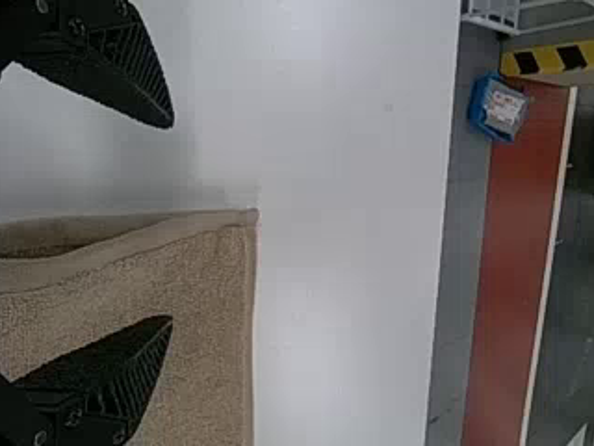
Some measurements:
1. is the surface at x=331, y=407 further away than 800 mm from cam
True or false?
false
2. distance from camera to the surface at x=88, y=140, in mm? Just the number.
212
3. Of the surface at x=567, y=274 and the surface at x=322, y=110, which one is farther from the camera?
surface at x=567, y=274
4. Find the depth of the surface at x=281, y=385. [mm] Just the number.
318
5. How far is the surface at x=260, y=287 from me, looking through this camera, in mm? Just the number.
290
